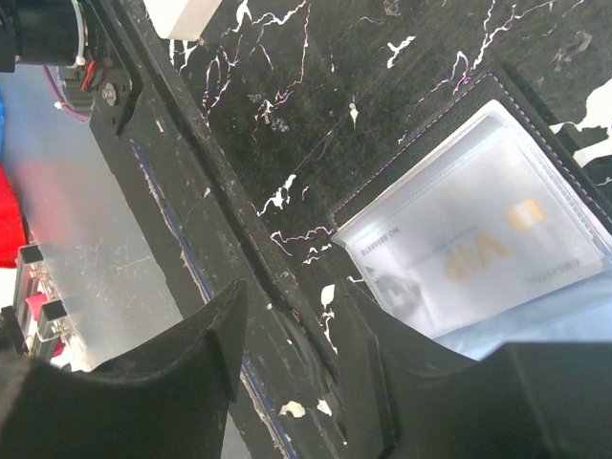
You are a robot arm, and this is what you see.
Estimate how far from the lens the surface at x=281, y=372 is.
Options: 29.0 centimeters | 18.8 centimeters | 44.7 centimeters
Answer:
29.0 centimeters
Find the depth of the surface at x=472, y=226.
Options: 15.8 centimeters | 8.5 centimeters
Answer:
15.8 centimeters
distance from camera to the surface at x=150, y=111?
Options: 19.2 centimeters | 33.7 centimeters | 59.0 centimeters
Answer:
33.7 centimeters
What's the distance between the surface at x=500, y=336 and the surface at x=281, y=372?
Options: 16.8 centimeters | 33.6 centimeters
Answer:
16.8 centimeters
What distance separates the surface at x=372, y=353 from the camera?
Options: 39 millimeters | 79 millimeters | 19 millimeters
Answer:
79 millimeters
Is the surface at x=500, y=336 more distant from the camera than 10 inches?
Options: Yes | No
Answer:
No
